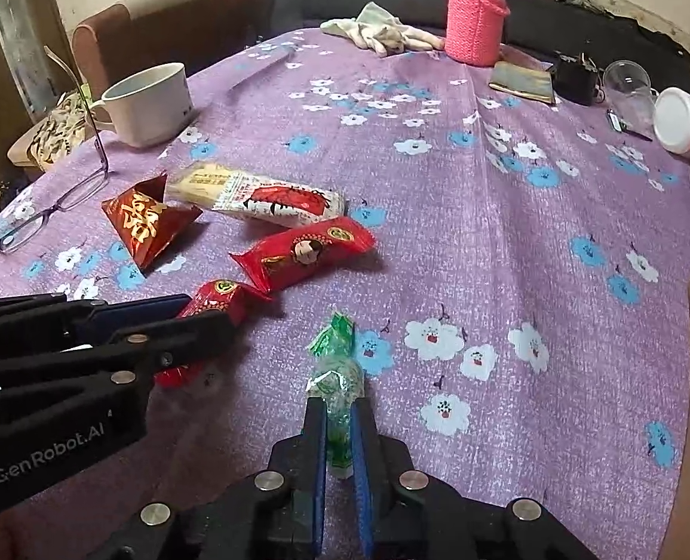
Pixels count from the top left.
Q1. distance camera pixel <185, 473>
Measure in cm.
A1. Approximately 12.3 centimeters

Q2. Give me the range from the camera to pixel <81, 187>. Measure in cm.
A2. Approximately 27.0 centimeters

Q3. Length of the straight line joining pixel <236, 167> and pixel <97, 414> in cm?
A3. Approximately 22.9 centimeters

